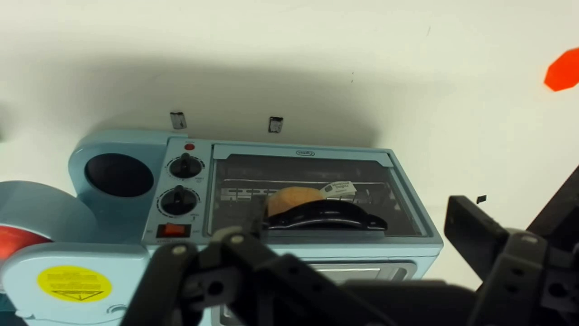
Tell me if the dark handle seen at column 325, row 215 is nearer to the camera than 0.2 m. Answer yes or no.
no

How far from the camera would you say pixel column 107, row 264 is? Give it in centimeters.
approx. 30.6 cm

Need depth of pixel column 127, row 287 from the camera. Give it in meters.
approx. 0.331 m

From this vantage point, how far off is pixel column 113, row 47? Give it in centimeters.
approx. 38.9 cm

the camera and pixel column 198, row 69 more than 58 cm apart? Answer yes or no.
no

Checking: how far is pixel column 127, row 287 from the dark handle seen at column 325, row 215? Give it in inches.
approx. 8.3 in

